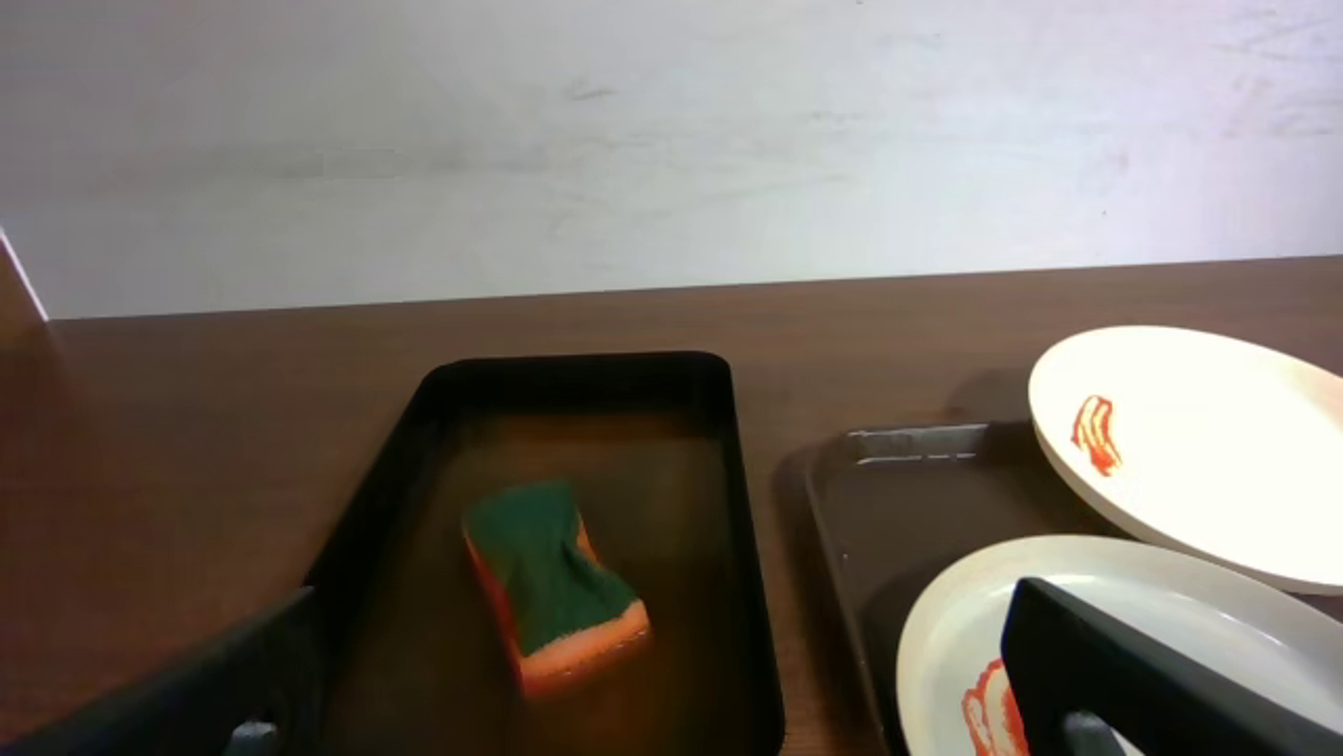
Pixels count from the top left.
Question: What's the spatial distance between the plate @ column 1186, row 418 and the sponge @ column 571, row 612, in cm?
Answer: Around 36.3 centimeters, point to point.

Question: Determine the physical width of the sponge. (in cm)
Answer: Something like 4.8 centimeters.

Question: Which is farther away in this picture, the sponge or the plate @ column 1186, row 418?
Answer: Probably the plate.

